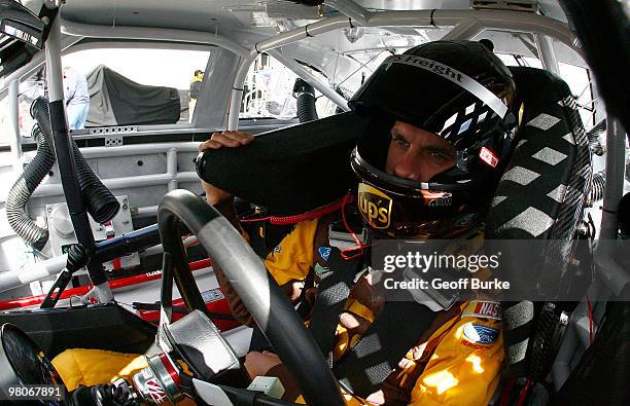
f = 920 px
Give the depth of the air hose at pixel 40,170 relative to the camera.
The air hose at pixel 40,170 appears at a camera distance of 2.45 metres.
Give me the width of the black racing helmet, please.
The black racing helmet is approximately 0.27 metres in width.
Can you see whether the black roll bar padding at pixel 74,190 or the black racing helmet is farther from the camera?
Of the black roll bar padding at pixel 74,190 and the black racing helmet, the more remote from the camera is the black roll bar padding.
